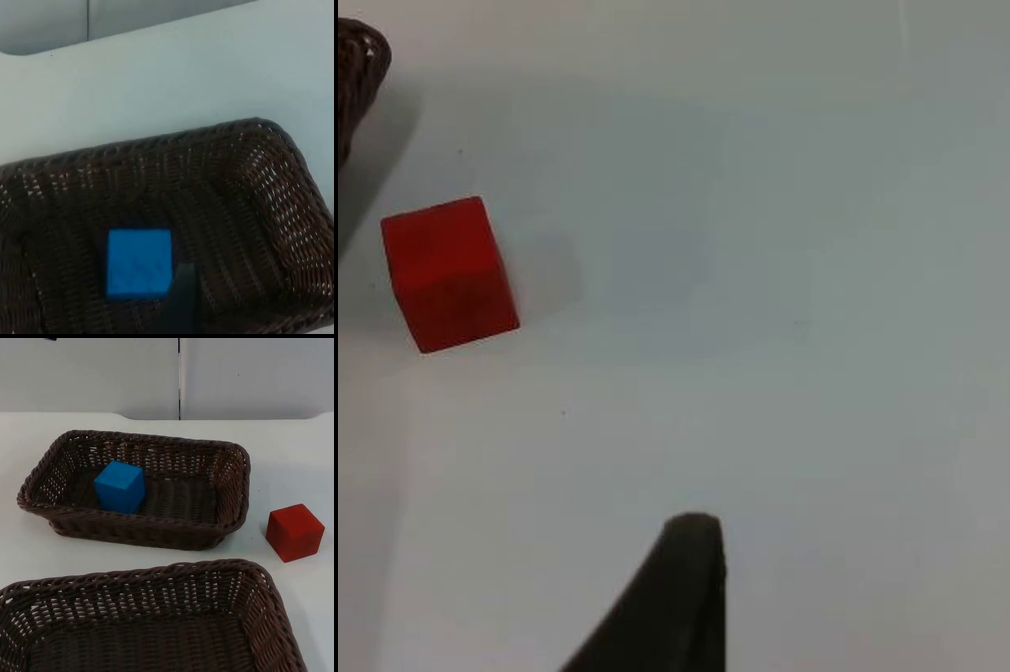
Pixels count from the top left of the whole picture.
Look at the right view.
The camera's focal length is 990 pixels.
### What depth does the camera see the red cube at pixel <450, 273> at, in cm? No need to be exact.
The camera is 46 cm from the red cube at pixel <450, 273>.

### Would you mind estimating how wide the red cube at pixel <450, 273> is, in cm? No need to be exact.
Probably around 5 cm.

